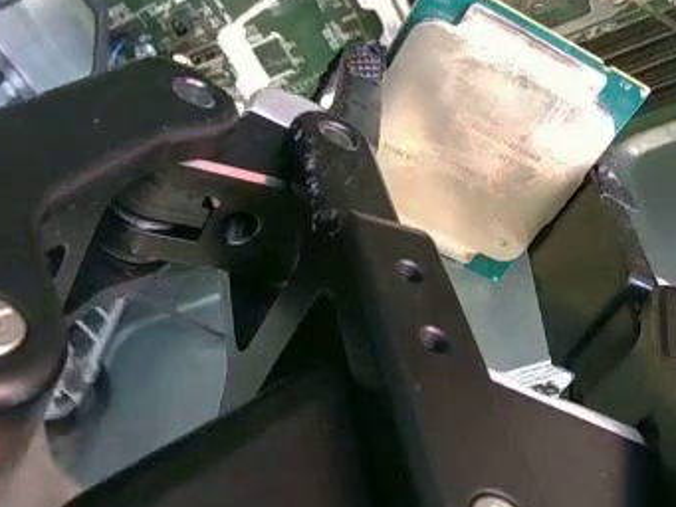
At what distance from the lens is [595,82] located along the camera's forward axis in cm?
13.4

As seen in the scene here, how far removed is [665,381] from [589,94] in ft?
0.189

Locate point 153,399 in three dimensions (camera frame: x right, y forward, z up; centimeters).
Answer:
(-7.5, 34.0, -6.0)

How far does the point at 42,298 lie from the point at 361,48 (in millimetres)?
86

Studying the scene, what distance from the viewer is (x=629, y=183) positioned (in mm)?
293

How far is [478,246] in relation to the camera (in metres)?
0.155

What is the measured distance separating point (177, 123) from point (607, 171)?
8.5 centimetres

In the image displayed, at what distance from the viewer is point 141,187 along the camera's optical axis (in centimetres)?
10.0

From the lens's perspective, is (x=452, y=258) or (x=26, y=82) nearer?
(x=452, y=258)

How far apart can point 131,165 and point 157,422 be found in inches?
9.95

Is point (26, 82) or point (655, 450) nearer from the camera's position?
point (655, 450)

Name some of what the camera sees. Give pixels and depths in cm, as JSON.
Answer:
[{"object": "cpu", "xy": [508, 137], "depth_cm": 13.9}]

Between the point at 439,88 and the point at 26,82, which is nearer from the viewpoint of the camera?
the point at 439,88

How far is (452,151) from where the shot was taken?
0.143 m

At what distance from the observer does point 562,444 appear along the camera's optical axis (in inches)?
3.32

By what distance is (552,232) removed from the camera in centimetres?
14.9

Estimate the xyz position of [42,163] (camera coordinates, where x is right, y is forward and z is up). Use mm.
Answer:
(-30, 82, 9)

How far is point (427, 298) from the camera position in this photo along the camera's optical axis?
8.5cm
